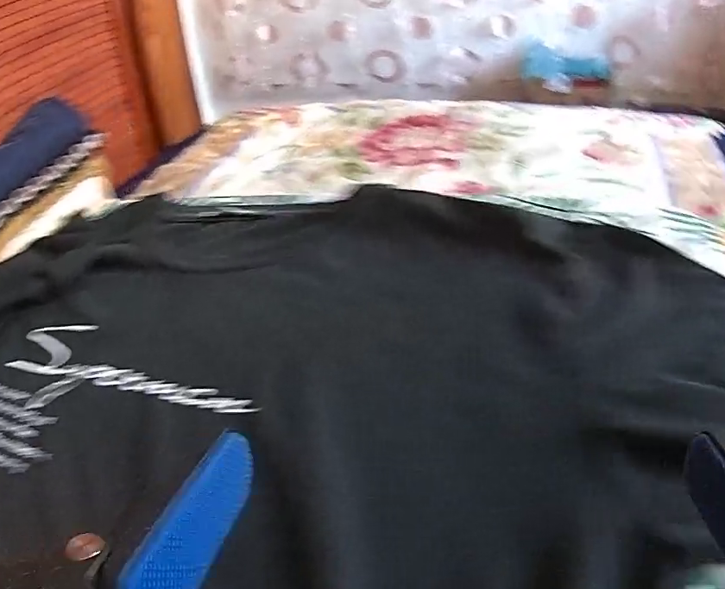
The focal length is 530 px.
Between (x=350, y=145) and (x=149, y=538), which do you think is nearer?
(x=149, y=538)

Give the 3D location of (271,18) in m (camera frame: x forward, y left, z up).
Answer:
(1.989, 0.413, 1.104)

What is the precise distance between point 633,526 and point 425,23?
199.3 centimetres

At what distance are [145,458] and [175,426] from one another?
0.077 ft

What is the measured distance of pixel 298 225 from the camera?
0.381m

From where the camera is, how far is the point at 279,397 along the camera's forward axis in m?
0.260

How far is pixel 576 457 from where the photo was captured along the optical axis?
183mm

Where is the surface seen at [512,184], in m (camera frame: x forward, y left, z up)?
(0.959, -0.272, 0.203)

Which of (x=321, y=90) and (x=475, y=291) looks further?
(x=321, y=90)

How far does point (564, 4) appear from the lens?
5.309ft

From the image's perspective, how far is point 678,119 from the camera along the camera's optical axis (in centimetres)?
116.2

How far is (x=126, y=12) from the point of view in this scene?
46.78 inches

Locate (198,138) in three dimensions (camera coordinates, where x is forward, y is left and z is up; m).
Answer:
(1.379, 0.455, 0.411)

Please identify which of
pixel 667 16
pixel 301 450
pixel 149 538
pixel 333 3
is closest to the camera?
pixel 149 538

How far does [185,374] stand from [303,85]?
2056 mm

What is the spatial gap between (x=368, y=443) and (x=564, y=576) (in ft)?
0.340

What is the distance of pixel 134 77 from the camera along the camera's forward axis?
1.278m

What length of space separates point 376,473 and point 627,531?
0.335 ft

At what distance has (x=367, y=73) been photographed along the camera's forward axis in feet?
6.608

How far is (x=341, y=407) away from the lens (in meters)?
0.247

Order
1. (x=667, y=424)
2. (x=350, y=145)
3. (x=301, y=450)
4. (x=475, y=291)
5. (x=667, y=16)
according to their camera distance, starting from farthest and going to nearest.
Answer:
1. (x=667, y=16)
2. (x=350, y=145)
3. (x=475, y=291)
4. (x=301, y=450)
5. (x=667, y=424)

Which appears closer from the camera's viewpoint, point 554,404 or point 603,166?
point 554,404

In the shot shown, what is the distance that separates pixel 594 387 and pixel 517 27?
1.872 m
